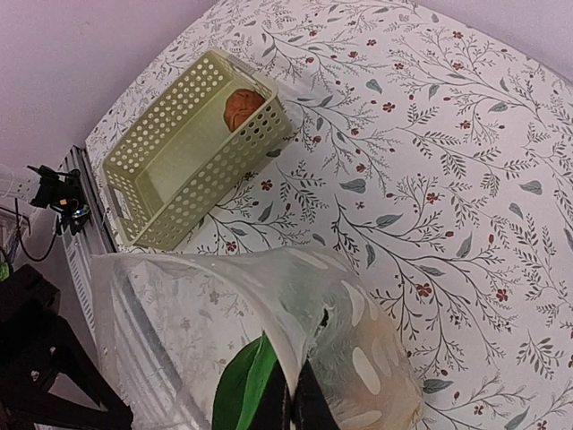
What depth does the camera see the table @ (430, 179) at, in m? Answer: About 0.335 m
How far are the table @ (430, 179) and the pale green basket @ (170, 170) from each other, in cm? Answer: About 40.9 cm
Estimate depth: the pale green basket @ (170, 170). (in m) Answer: About 0.500 m
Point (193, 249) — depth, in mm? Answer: About 431 mm
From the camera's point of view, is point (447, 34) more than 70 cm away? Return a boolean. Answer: False
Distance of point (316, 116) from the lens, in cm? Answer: About 42.4 cm
